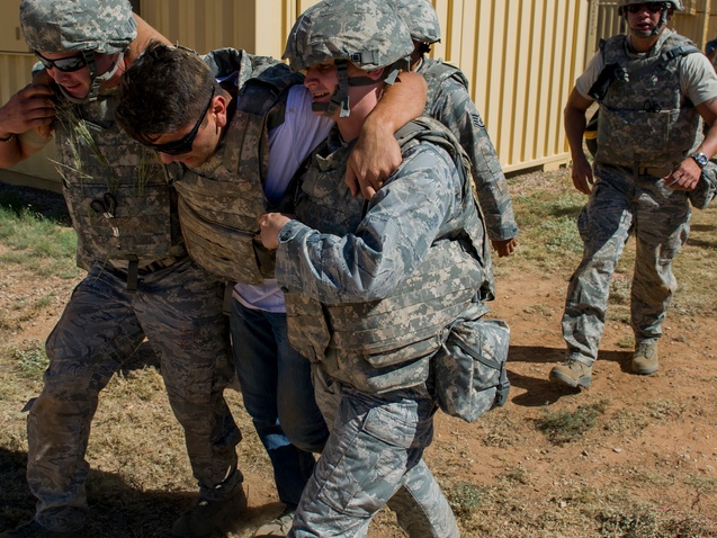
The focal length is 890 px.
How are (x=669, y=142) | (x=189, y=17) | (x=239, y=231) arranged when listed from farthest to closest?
1. (x=189, y=17)
2. (x=669, y=142)
3. (x=239, y=231)

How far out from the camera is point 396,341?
2.20m

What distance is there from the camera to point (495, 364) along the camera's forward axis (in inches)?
90.6

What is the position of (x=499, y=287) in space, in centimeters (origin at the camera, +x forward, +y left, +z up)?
(623, -97, -13)

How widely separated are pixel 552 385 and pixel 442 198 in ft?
8.99

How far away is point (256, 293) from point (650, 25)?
2.77m

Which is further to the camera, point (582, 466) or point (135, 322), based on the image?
point (582, 466)

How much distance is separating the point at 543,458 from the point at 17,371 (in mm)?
2559

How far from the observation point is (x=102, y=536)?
3.11 metres

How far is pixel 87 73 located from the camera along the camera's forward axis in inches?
99.1

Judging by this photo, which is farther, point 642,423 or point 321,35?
point 642,423

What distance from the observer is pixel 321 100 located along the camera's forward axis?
217 cm

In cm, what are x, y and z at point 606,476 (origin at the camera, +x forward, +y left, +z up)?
(369, -99, -84)

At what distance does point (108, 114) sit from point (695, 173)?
289 cm

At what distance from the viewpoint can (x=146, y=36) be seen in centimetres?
274

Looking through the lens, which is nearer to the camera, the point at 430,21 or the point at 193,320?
the point at 193,320

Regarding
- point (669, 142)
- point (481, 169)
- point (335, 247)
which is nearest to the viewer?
point (335, 247)

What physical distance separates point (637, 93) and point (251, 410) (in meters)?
2.71

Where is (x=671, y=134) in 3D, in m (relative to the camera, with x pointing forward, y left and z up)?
(4.47, -1.52, 0.66)

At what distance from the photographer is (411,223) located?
6.63ft

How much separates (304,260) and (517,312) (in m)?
3.93

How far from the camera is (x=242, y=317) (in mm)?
2747

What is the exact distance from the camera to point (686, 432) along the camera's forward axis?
4.12 m
